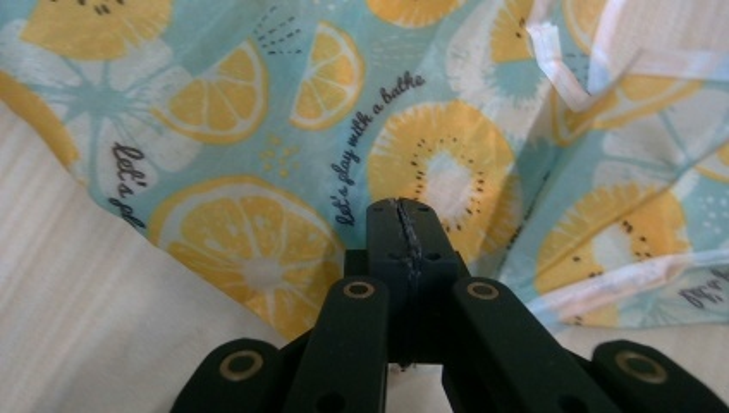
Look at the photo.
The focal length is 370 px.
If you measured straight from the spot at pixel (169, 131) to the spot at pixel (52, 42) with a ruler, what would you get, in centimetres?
The straight-line distance between the spot at pixel (169, 131) and the spot at pixel (52, 42) is 3.2 centimetres.
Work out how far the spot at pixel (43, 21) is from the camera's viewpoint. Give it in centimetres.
The spot at pixel (43, 21) sits 9.1 centimetres from the camera.
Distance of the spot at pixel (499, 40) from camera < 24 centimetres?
Yes
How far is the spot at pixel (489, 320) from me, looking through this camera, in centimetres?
The camera sees the spot at pixel (489, 320) at a depth of 6.4 centimetres.
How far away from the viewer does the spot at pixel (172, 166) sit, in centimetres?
The depth of the spot at pixel (172, 166) is 9.3 centimetres.
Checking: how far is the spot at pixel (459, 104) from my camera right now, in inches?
The spot at pixel (459, 104) sits 4.9 inches from the camera.
